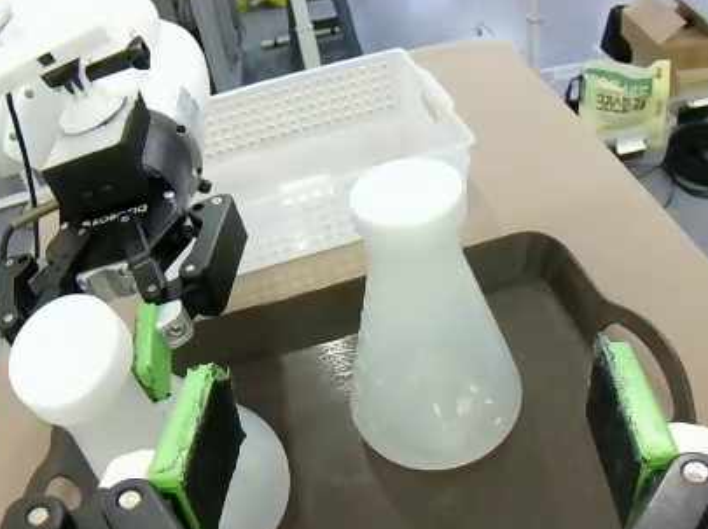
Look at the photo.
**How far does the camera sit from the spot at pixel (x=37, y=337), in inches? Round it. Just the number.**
9

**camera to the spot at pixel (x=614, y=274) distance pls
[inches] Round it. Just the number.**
18

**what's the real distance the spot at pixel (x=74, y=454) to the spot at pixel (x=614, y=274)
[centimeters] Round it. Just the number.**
41

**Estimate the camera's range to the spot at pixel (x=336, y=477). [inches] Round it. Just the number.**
14

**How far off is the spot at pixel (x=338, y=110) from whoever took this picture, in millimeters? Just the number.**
643

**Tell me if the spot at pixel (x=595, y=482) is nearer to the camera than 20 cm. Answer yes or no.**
No

